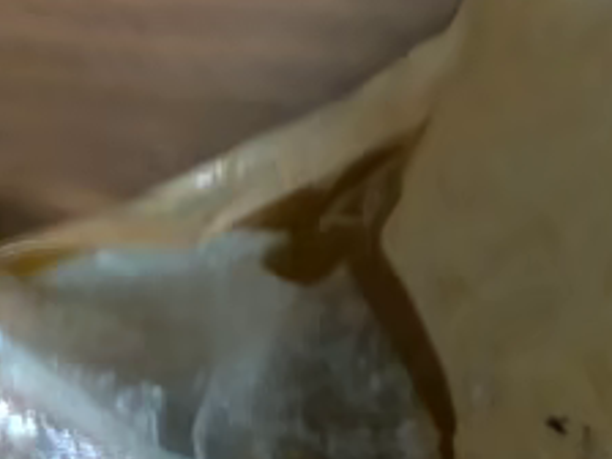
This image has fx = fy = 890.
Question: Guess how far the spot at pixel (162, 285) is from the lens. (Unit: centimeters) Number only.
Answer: 11.0

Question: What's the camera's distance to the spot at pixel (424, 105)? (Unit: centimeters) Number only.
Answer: 10.9

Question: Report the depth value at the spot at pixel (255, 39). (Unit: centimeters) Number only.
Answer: 11.6

